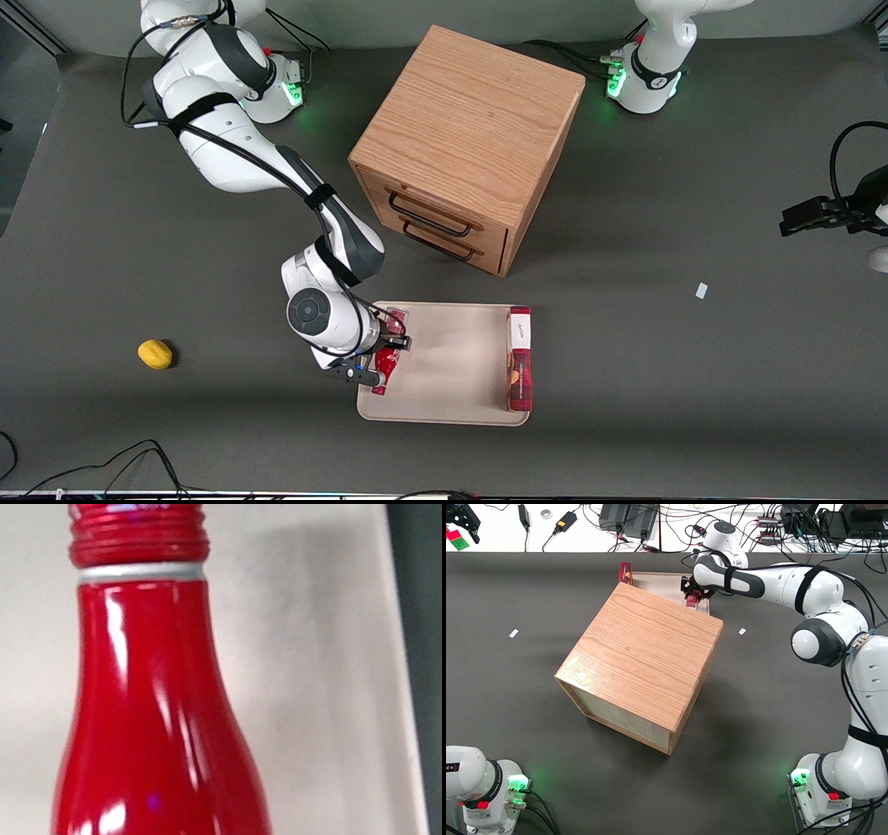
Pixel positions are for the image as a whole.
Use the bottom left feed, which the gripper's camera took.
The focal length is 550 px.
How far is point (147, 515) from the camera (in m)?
0.102
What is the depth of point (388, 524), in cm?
16.5
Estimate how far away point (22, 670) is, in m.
0.191
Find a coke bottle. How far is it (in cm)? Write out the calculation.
Position in the image: (155, 800)
Edge pixels: (61, 772), (253, 765)
Span in the image = √((253 − 61)² + (772 − 765)²) = 192 px
Real span ≈ 4.0 cm
Distance = focal length × real span / span in the image = 550 × 4.0 / 192 = 11.5 cm
